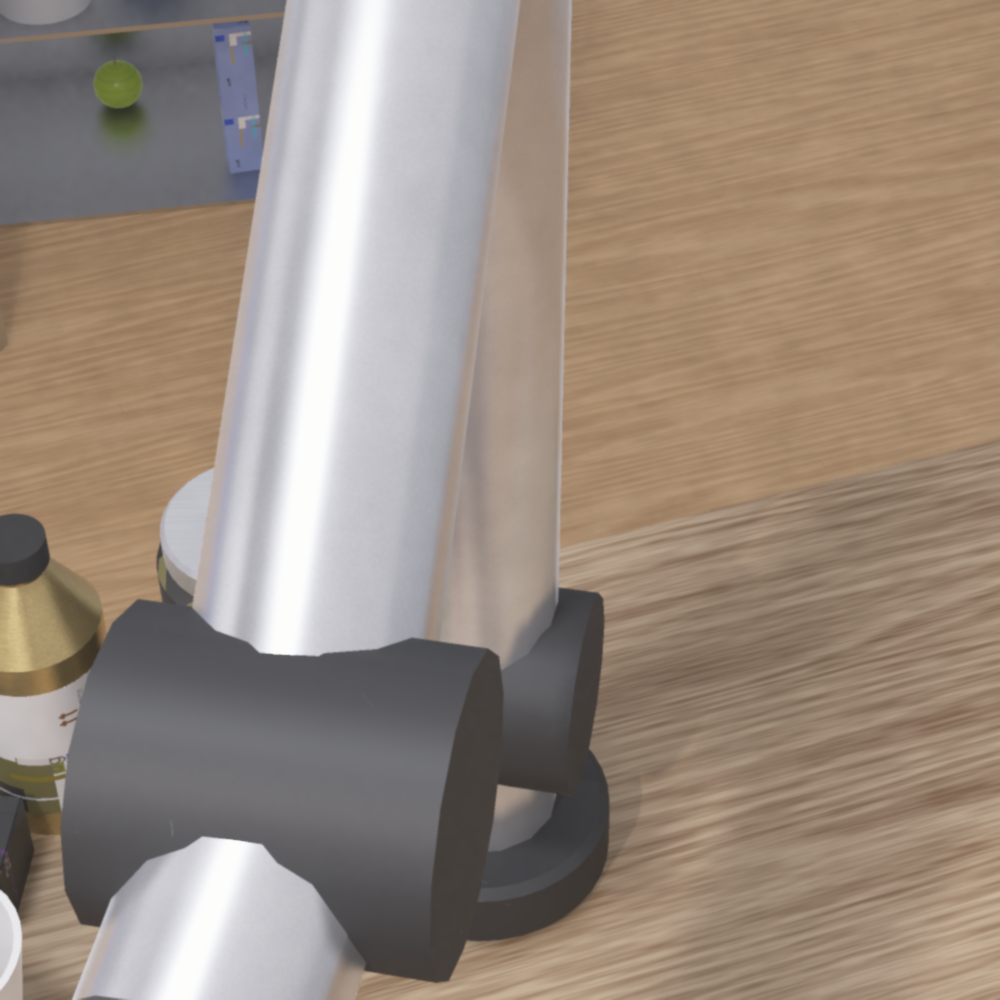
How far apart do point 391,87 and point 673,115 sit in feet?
8.307

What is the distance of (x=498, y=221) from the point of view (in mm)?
848

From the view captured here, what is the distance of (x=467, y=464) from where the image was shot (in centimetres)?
91.1

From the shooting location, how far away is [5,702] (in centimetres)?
104.0

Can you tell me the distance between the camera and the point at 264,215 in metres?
0.649

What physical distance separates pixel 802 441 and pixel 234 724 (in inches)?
83.56

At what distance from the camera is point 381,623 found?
23.94 inches

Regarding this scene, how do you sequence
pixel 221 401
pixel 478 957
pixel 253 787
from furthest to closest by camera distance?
pixel 221 401, pixel 478 957, pixel 253 787

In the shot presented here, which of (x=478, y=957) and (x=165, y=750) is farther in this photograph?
(x=478, y=957)

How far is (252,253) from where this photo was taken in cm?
64.9

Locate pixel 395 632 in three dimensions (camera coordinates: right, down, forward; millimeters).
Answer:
(-26, 33, 611)

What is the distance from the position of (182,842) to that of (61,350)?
227.8cm

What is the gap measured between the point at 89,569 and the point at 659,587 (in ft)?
4.691

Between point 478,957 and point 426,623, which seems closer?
point 426,623

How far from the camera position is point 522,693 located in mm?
971

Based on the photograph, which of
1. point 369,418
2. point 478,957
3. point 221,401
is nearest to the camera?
point 369,418

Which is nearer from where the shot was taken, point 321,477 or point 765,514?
point 321,477

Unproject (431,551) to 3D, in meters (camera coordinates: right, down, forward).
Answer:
(-0.017, 0.013, 0.624)

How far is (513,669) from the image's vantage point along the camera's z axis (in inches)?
38.29

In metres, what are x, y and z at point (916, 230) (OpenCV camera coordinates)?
(0.501, -0.324, 2.945)

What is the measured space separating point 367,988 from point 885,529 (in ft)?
1.223

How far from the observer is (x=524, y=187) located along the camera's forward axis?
33.27 inches

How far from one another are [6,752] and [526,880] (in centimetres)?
23.3
